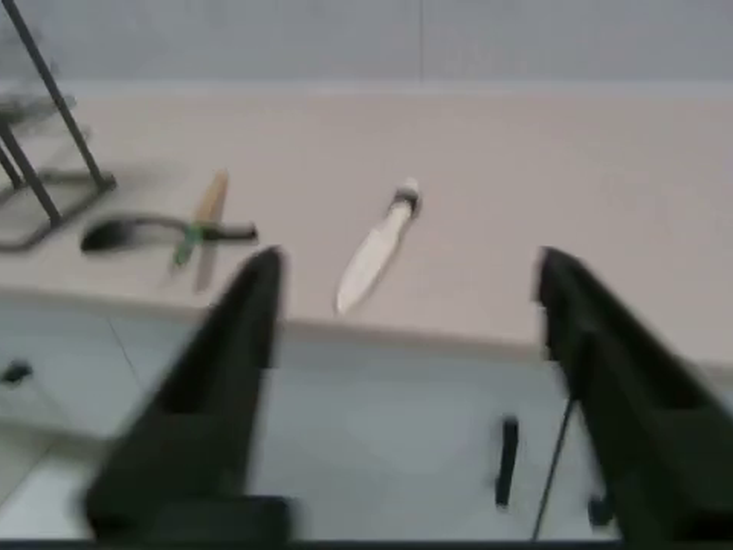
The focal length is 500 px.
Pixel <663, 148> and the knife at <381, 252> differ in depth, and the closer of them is the knife at <381, 252>.
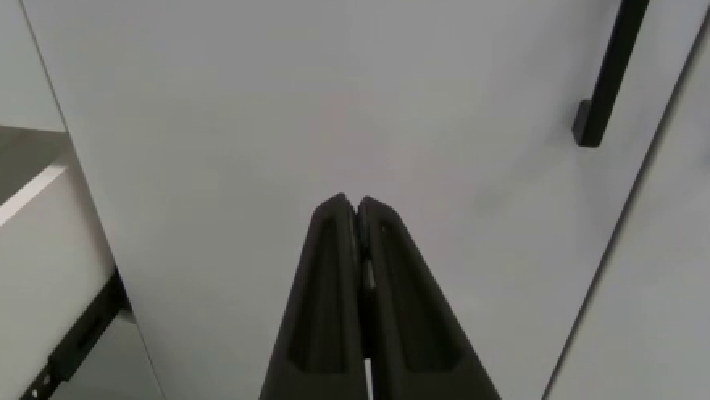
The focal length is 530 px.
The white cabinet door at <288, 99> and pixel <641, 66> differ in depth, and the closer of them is pixel <641, 66>.
